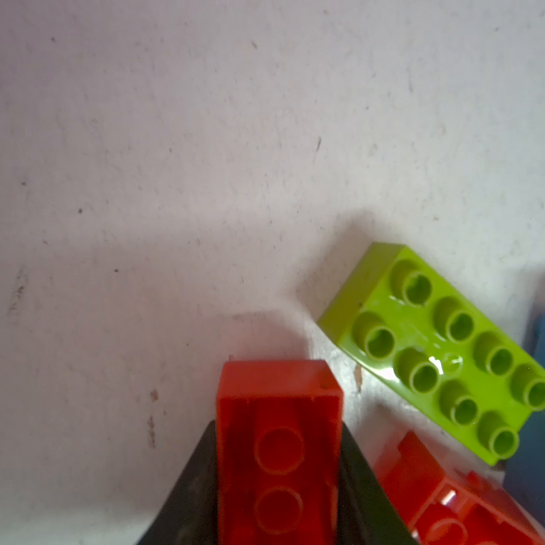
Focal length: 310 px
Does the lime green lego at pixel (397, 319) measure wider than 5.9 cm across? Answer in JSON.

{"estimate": false}

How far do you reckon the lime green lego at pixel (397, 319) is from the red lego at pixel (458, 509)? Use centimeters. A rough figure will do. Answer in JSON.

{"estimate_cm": 6}

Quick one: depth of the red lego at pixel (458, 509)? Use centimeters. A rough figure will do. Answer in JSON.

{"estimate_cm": 9}

